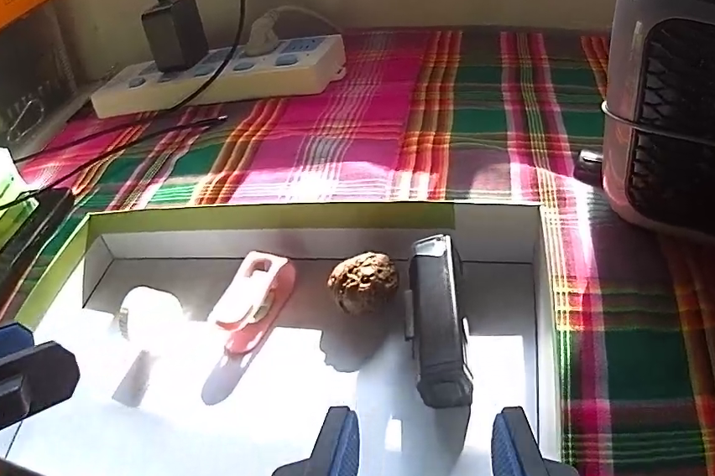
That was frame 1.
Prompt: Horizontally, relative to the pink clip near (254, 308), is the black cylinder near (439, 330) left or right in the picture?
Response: right

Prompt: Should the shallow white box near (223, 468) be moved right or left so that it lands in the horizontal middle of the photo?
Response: right

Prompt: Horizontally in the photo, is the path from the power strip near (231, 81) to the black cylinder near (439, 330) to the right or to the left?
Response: right

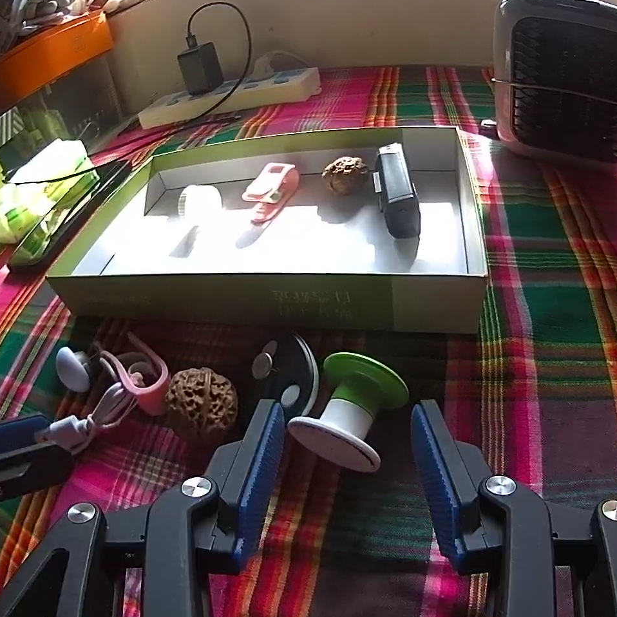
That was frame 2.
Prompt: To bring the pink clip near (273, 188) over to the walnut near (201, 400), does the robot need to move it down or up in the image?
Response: down

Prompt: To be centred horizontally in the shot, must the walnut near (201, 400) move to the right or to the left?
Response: right

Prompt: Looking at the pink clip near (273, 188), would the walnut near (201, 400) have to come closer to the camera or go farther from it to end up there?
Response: farther

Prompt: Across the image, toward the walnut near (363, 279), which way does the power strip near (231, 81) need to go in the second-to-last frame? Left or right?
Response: right

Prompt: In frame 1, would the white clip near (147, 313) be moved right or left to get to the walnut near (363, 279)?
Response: right

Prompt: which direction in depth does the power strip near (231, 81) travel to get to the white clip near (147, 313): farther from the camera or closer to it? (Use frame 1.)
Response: closer

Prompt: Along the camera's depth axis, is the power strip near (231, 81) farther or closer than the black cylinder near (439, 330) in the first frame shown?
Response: farther

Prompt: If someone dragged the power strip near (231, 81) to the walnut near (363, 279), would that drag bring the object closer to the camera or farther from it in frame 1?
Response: closer

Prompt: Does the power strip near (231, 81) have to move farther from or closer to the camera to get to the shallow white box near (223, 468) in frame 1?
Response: closer

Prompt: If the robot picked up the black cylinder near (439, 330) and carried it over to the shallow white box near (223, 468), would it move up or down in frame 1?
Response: down

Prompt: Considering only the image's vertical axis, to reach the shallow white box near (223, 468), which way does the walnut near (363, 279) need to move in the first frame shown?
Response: down

